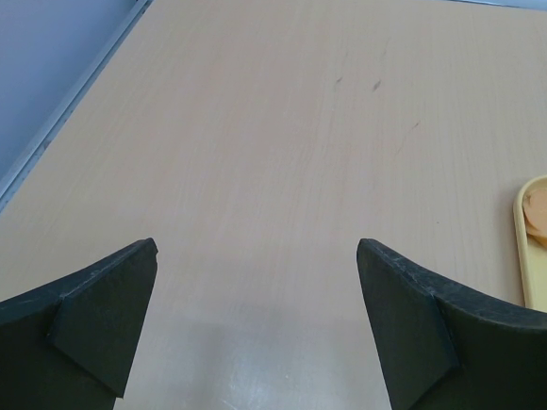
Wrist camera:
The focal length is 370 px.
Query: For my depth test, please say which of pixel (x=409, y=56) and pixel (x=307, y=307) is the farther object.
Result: Pixel (x=409, y=56).
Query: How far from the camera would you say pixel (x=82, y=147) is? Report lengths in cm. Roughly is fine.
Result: 29 cm.
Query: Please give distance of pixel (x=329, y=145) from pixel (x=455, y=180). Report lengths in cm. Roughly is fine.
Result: 10 cm.
